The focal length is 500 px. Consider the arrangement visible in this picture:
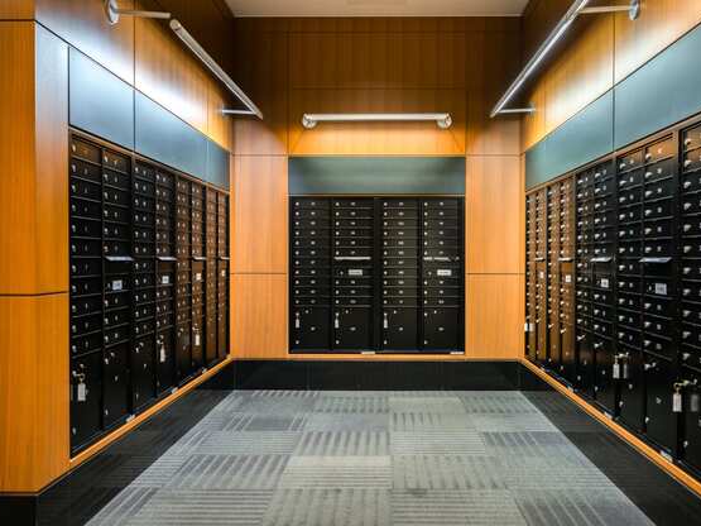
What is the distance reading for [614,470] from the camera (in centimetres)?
295

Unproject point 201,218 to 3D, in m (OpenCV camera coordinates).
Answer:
(-1.30, -0.39, 4.44)

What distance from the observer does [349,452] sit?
354 centimetres

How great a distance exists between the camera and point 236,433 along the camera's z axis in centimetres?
402

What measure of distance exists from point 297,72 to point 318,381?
330cm

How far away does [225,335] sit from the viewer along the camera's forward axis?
521 cm

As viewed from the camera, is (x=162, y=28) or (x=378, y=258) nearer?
(x=162, y=28)

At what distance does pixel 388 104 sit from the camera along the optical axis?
17.4 feet

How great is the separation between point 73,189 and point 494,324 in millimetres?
4142

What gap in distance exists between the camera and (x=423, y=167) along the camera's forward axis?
17.5ft

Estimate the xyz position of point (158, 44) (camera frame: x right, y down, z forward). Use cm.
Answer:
(-131, -149, 348)

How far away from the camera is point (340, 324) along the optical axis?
5.40m

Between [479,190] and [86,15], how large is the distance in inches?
153

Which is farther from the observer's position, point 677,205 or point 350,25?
point 350,25

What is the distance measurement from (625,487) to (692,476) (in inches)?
27.0

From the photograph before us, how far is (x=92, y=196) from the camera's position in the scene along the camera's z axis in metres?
2.72

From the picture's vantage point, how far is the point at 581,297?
3540 millimetres

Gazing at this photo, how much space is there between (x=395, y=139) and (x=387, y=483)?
139 inches

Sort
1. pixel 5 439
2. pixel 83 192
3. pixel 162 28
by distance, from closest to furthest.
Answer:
pixel 5 439, pixel 83 192, pixel 162 28

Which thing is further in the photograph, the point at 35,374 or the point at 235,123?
the point at 235,123

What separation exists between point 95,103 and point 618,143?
3.00 meters

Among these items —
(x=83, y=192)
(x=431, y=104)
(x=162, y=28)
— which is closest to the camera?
(x=83, y=192)

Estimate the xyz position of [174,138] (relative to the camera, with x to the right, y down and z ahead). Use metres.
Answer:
(-1.32, -0.93, 3.81)
